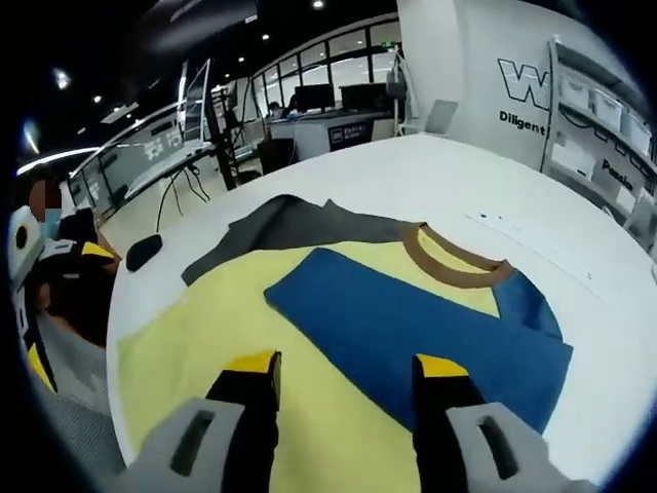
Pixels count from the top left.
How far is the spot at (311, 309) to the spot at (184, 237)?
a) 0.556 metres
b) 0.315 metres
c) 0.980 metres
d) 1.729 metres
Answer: b)
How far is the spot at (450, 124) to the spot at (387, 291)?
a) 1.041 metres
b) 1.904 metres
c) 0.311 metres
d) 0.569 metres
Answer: b)
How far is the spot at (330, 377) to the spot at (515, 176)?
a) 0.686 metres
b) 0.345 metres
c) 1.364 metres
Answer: a)
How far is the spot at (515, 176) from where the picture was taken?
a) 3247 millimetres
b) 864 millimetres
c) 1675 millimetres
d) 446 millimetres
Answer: d)
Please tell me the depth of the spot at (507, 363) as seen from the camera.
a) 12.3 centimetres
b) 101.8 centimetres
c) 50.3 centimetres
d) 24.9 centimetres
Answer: a)
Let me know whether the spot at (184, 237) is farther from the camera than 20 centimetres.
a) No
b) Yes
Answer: b)
